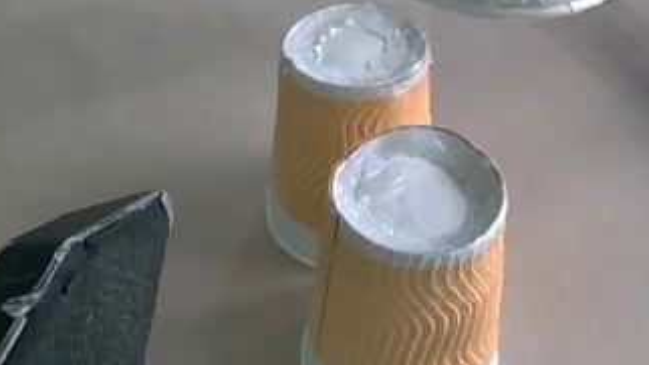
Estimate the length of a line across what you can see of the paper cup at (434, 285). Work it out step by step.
Actual size ≈ 5.7 cm
Edge pixels: (318, 278), (501, 290)
Size in pixels = √((501 - 318)² + (290 - 278)²) = 183 px
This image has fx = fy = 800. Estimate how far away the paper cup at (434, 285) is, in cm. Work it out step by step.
Distance from the camera = focal length · actual size / size in pixels = 800 · 5.7 / 183 = 24.9 cm
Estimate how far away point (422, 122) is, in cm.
29.7
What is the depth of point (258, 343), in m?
0.293
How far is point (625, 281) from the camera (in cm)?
31.9
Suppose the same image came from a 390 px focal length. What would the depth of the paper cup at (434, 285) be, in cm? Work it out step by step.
Distance from the camera = focal length · actual size / size in pixels = 390 · 5.7 / 183 = 12.1 cm
